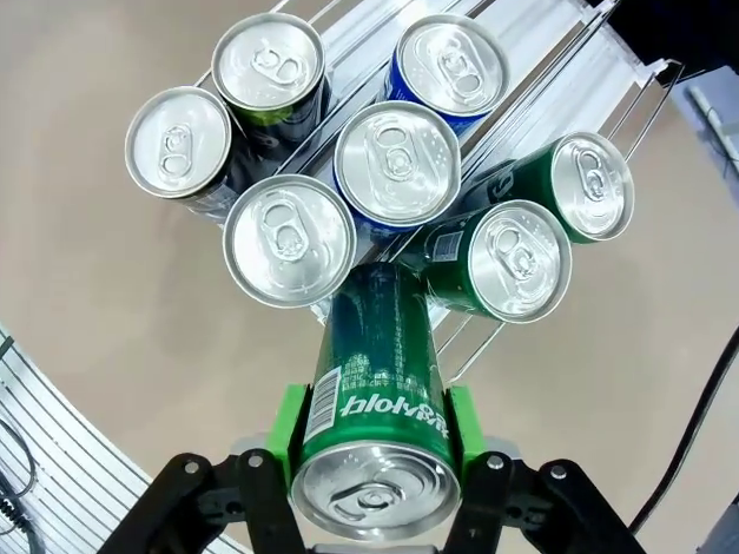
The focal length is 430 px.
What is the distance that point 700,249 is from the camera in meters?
0.340

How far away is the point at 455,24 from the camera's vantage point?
16.6 centimetres

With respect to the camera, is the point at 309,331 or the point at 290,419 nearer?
the point at 290,419

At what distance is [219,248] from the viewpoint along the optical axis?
0.969 feet

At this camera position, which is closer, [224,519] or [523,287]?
[224,519]

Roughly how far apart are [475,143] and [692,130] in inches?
10.49

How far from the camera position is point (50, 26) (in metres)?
0.263

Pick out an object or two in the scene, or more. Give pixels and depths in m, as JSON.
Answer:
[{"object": "green can", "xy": [382, 387], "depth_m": 0.122}, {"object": "dispenser", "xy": [547, 61], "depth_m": 0.311}]

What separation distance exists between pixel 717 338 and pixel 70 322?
2.067 ft

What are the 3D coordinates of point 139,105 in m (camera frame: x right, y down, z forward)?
(-0.181, -0.137, 0.282)

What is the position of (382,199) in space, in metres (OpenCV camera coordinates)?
(0.005, -0.030, 0.164)

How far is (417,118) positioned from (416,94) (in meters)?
0.012

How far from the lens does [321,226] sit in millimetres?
160

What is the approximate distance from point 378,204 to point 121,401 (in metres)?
0.272

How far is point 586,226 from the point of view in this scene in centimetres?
17.7

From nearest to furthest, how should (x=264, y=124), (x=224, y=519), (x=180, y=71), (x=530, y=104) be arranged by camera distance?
(x=224, y=519) → (x=264, y=124) → (x=180, y=71) → (x=530, y=104)

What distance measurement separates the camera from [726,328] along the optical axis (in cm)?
35.0

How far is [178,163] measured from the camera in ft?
0.559
